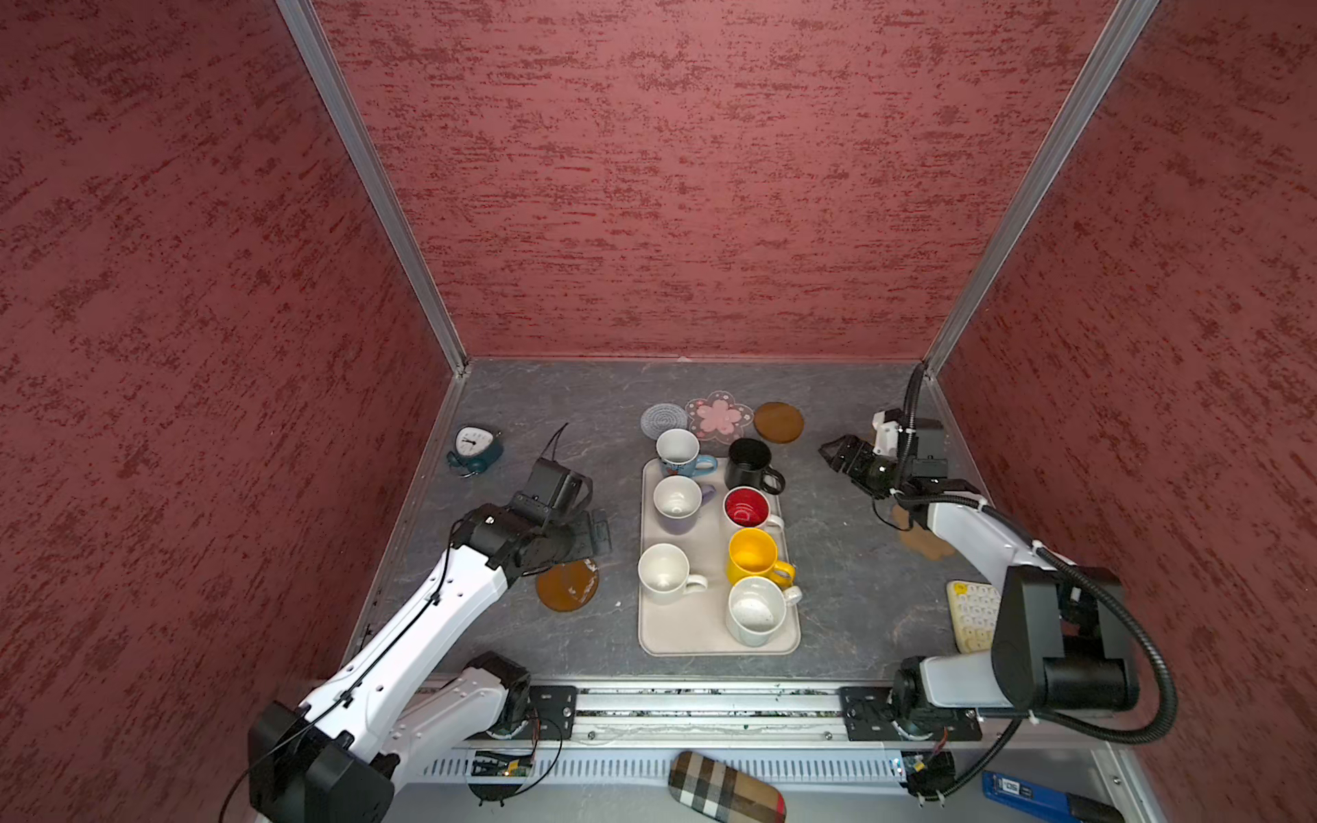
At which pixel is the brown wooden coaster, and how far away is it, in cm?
(779, 422), 111.7 cm
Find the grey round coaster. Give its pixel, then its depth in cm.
(656, 419), 111.9 cm
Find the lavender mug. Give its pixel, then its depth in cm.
(678, 501), 97.3 cm
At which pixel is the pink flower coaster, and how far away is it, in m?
(721, 418), 1.127 m
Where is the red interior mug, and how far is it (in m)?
(745, 506), 0.956 m
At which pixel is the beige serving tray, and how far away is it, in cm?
(721, 580), 87.7 cm
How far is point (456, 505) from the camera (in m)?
0.99
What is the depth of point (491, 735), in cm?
73.5
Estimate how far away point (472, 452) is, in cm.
102.0
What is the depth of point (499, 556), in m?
0.51
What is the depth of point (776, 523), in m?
0.90
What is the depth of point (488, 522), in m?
0.54
